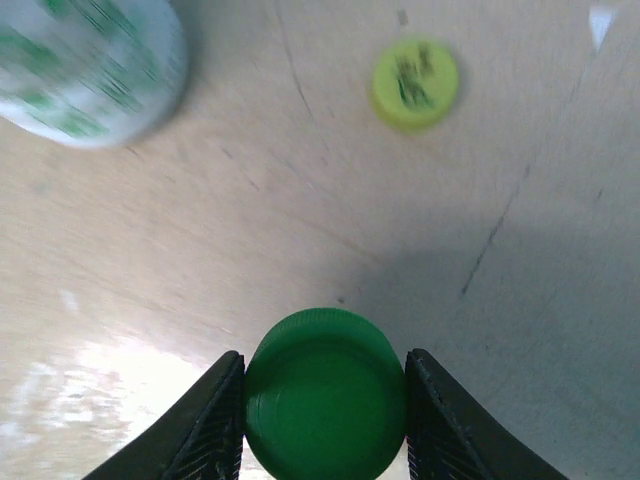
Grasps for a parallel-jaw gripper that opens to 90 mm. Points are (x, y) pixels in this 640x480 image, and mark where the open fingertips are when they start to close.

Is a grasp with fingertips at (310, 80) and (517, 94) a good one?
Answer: Yes

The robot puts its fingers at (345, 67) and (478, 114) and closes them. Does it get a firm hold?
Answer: Yes

